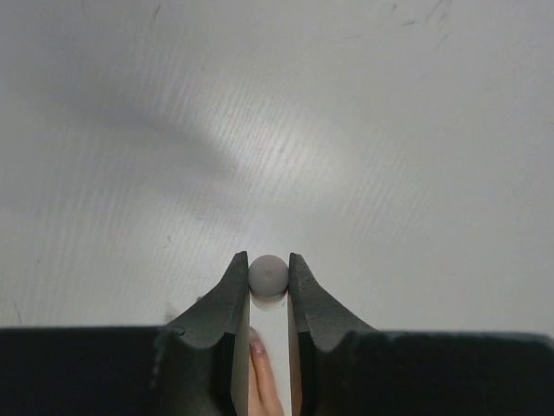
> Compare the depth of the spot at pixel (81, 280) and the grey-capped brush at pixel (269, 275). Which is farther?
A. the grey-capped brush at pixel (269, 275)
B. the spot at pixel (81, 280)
B. the spot at pixel (81, 280)
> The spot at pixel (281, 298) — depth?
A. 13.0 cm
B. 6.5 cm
A. 13.0 cm
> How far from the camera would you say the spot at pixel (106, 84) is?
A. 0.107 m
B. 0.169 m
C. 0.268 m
B. 0.169 m
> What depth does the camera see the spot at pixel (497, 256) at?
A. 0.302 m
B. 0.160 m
A. 0.302 m
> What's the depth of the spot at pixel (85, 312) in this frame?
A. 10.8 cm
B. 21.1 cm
B. 21.1 cm
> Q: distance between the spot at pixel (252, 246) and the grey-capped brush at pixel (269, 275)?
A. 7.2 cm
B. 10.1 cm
B. 10.1 cm
